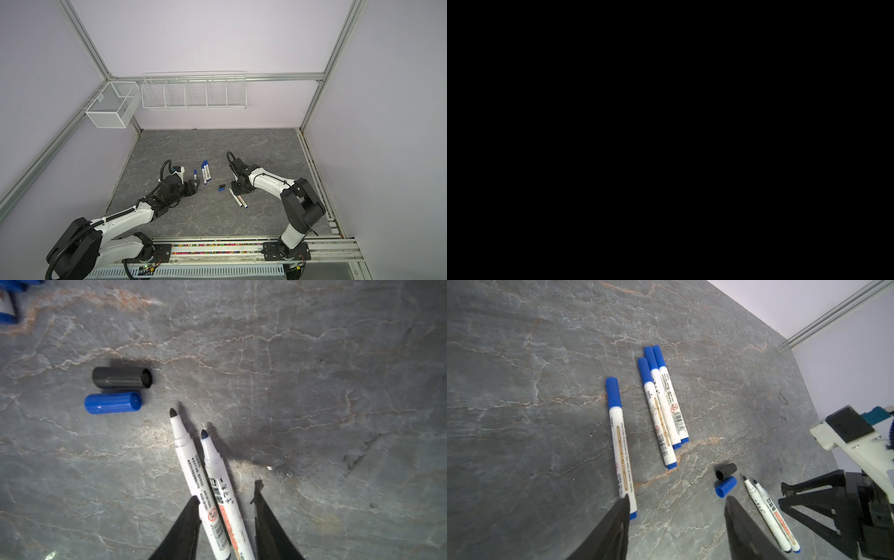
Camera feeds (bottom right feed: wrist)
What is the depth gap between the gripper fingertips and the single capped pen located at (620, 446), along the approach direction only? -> 67 millimetres
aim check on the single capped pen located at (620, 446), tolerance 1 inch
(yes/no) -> No
